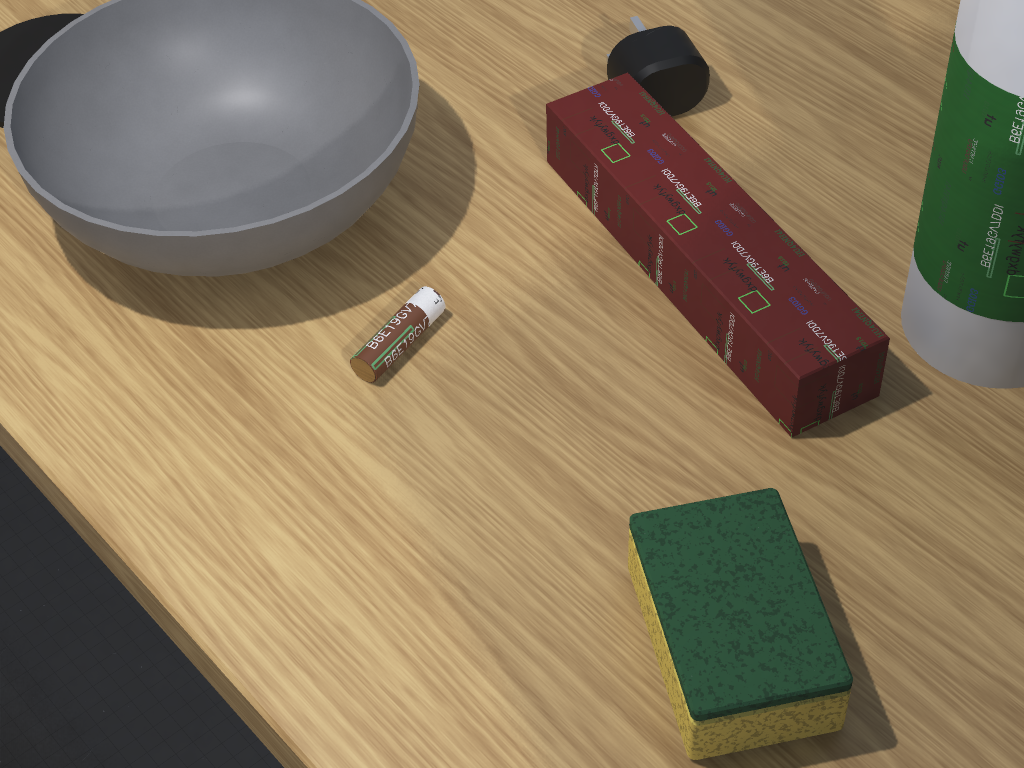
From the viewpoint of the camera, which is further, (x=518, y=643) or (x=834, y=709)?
(x=518, y=643)

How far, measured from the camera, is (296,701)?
2.117 ft

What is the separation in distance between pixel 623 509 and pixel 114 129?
1.053 ft

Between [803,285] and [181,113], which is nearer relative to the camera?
[803,285]

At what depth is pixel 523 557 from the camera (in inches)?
26.99

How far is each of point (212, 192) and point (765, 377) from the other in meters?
0.28

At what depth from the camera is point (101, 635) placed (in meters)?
1.70

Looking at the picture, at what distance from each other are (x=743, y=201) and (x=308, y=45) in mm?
233

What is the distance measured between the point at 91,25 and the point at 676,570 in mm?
396

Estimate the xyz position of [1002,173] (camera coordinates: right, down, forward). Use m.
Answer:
(0.182, -0.078, 0.656)

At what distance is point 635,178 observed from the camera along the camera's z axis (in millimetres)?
776

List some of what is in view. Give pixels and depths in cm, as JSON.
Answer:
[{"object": "sponge", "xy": [737, 624], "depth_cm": 62.2}, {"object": "bowl", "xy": [213, 128], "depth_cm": 85.6}]

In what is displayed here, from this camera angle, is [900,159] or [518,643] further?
[900,159]

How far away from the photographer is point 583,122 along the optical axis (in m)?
0.80

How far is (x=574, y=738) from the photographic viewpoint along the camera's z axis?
631 millimetres

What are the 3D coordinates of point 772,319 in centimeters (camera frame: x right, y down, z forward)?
(10.6, -2.6, 71.6)

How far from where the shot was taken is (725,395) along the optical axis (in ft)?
2.42

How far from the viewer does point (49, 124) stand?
31.98 inches
